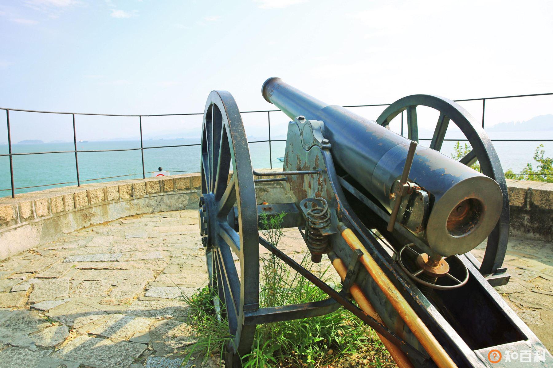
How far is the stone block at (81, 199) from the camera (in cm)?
514.5
